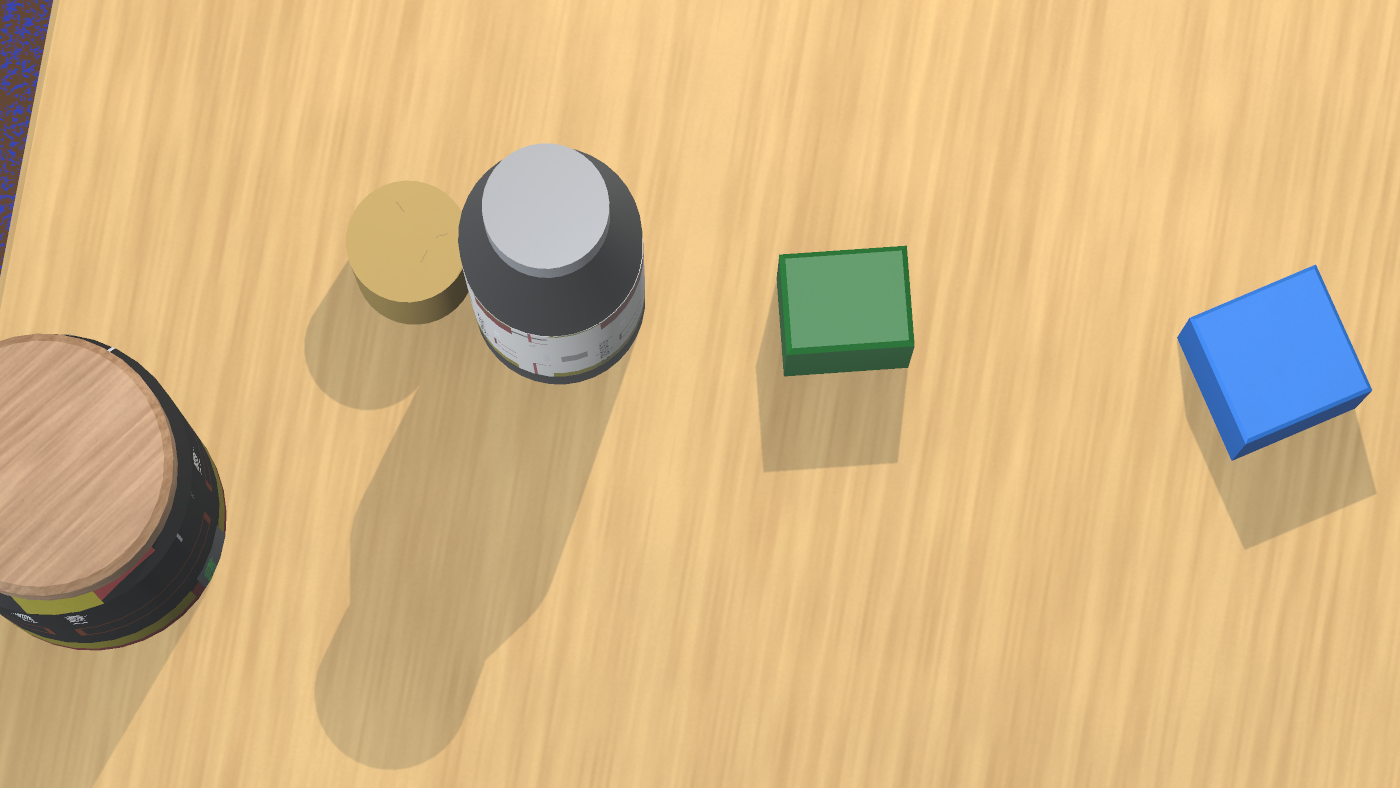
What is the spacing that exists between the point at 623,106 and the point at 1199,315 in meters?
0.163

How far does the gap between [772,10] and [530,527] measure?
0.496 ft

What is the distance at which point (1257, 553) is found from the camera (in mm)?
1328

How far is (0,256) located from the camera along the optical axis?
2038 millimetres

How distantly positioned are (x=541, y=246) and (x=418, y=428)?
145mm

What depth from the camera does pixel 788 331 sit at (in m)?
1.295

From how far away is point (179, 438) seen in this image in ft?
4.031

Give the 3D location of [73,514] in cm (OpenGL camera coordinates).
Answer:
(-14.8, -2.9, -120.8)

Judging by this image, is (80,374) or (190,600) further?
(190,600)

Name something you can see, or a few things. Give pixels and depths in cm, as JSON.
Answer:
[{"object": "bottle", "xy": [554, 263], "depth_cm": 119.8}]

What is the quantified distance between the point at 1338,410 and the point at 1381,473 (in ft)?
0.085

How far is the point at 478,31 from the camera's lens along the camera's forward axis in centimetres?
134.7

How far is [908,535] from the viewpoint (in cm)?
132.9

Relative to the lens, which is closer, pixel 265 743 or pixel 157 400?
pixel 157 400

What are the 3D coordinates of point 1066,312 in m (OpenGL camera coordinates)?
(0.096, 0.021, -1.337)

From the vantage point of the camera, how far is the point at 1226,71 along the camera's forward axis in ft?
4.417

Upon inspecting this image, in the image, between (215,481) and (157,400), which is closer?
(157,400)

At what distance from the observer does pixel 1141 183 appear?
1342mm
